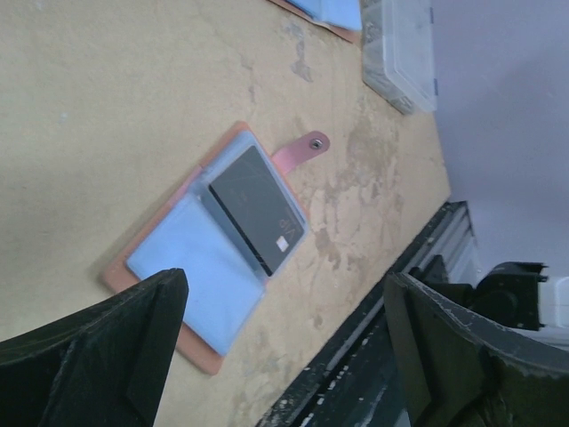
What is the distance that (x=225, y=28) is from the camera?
30.3 cm

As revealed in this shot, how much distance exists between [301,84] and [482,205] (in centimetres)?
49.9

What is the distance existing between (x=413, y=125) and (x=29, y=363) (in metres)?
0.592

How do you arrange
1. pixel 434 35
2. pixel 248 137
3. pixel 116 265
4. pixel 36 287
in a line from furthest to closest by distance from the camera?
1. pixel 434 35
2. pixel 248 137
3. pixel 116 265
4. pixel 36 287

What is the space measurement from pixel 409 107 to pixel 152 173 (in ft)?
1.296

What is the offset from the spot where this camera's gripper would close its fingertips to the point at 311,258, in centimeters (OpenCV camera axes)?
(2.6, 1.6, 20.6)

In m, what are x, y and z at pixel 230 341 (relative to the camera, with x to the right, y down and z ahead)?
(-0.036, 0.087, 0.262)

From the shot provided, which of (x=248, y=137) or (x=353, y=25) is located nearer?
(x=248, y=137)

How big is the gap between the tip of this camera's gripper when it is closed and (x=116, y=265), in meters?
0.118

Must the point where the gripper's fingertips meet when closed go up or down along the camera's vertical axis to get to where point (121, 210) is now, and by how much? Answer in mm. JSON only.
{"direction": "up", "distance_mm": 27}

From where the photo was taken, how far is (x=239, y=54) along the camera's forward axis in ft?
1.022

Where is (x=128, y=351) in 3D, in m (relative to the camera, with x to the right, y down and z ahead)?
(-0.041, 0.036, 0.101)

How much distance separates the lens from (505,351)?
2.77 inches

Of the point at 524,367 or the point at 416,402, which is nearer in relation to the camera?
the point at 524,367

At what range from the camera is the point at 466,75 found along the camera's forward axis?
63.9cm

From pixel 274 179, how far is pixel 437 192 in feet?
1.393

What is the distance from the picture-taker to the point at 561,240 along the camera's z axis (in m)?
0.638

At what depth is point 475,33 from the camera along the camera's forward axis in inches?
24.01

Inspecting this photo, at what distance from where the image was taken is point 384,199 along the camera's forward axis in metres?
0.478

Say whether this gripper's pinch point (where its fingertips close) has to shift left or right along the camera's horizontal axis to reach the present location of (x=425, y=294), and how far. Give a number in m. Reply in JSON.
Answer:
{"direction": "right", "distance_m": 0.041}

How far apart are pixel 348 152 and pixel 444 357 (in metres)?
0.354

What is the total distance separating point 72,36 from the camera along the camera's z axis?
21.5 centimetres

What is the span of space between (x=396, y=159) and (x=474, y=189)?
10.80 inches

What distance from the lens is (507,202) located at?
67.2cm

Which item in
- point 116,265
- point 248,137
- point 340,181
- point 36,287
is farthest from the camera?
point 340,181

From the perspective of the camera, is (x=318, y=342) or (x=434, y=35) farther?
(x=434, y=35)

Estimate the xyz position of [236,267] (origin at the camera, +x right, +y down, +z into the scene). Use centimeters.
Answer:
(-3.4, 3.8, 26.9)
